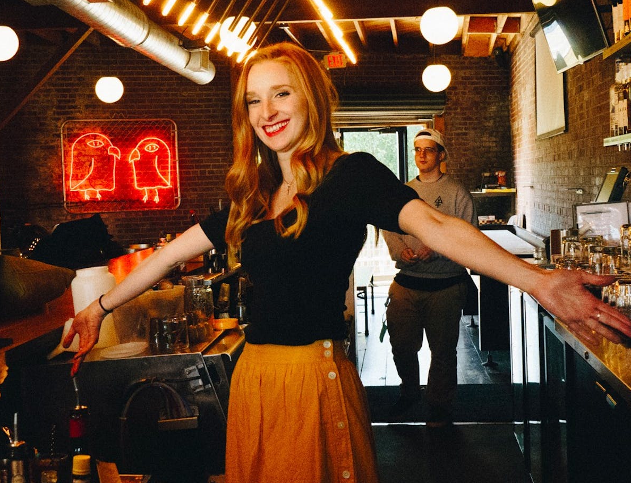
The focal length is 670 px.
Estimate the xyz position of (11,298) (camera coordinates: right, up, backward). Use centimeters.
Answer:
(-103, -19, -229)

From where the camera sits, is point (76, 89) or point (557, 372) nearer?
point (557, 372)

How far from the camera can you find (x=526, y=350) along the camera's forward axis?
3.35m

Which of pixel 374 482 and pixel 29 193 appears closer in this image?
pixel 374 482

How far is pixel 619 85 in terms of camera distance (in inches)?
139

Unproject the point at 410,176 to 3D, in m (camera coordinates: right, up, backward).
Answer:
(1.49, 1.01, -10.54)

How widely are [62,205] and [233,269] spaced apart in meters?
5.53

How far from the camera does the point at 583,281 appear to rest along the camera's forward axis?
3.51ft

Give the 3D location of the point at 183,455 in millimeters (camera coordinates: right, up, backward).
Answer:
(-448, -727, -2289)

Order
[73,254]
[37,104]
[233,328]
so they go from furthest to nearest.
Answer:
[37,104] → [73,254] → [233,328]

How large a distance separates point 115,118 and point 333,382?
27.2 feet

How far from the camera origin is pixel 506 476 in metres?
3.44

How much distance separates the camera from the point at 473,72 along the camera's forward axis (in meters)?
9.52

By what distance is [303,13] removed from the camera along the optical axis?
7.08 m

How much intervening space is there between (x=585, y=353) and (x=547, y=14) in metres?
3.45

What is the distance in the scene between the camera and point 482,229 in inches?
338

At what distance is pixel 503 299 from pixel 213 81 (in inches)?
208

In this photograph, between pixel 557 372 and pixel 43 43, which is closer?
pixel 557 372

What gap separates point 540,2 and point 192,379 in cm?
391

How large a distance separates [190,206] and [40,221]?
202cm

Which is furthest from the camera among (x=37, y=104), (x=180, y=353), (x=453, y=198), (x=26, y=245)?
(x=37, y=104)

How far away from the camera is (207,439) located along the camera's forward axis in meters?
2.35

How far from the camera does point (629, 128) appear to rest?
3396mm
